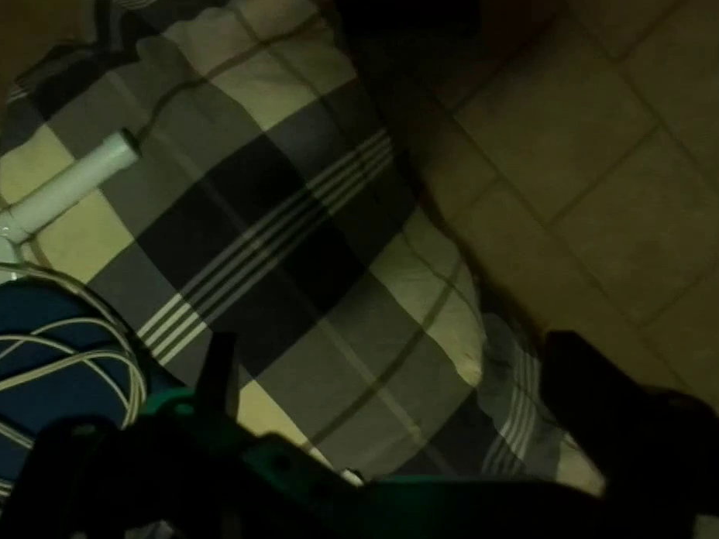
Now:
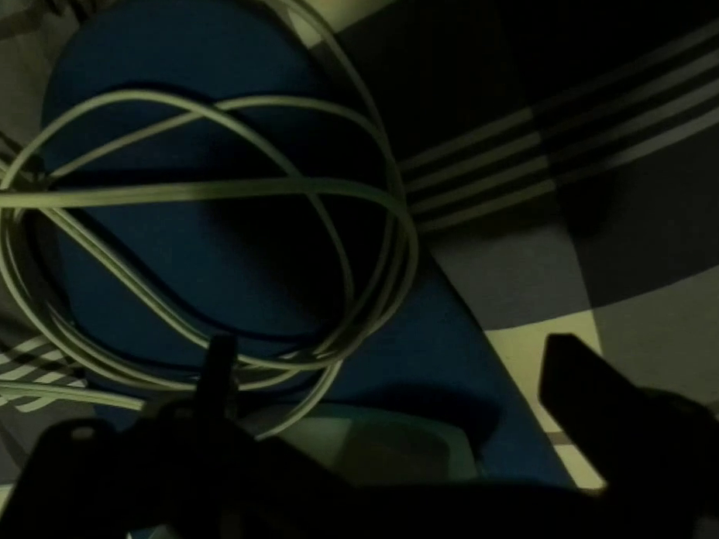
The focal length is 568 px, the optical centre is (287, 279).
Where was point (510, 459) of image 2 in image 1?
hidden
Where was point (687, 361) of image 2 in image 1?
[315, 390]
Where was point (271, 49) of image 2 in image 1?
[49, 303]
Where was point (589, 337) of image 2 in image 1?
[263, 393]
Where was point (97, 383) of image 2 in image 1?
hidden
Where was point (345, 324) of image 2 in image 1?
[126, 422]
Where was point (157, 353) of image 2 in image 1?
hidden
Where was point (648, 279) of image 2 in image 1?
[273, 354]
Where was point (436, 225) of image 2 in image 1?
[162, 359]
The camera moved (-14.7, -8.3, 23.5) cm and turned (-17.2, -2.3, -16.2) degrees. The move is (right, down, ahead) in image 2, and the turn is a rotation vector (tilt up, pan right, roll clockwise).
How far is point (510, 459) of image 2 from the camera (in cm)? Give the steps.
In image 1: hidden, so can't triangulate
Estimated depth ~ 28.6 cm
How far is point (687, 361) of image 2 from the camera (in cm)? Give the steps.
In image 1: (315, 390)
Lens distortion: small
With the camera's turn undone = (315, 390) rotated by (17.2, 2.3, 16.2) degrees = (329, 227)
Parallax in x = 329 - 687 = -358 px
Pixels from centre = 329 - 287 = 42 px
Depth = (focal length * move right - pixels from centre * move ahead) / parallax = (568 * (-14.7) - 42 * 23.5) / (-358) = (-8349.6 - 987) / (-358) = -9336.6 / (-358) = 26.1 cm
